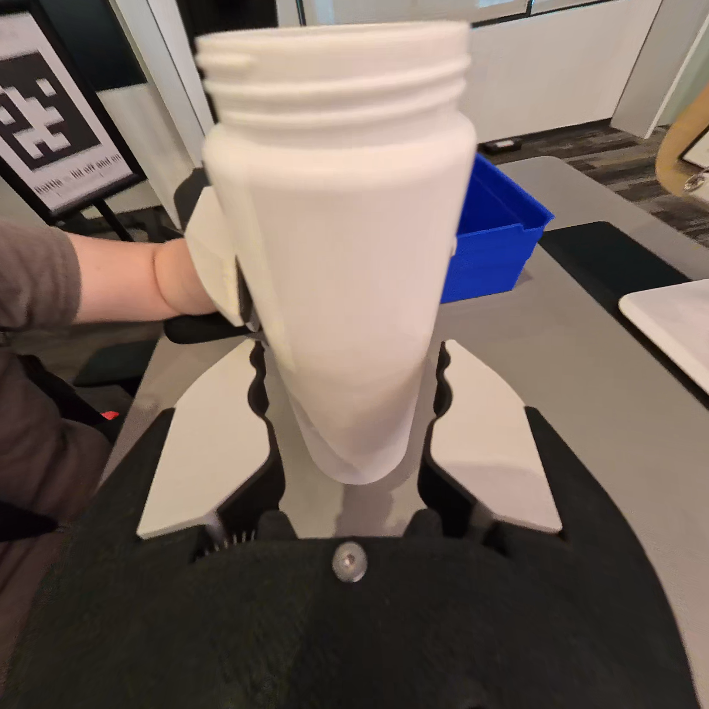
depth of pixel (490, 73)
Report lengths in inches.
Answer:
approximately 88.3 inches
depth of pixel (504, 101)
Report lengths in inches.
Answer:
approximately 93.8 inches
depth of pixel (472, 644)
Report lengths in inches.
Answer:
approximately 1.6 inches
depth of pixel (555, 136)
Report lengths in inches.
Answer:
approximately 102.5 inches
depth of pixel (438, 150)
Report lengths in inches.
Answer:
approximately 2.6 inches
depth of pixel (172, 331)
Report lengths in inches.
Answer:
approximately 16.4 inches
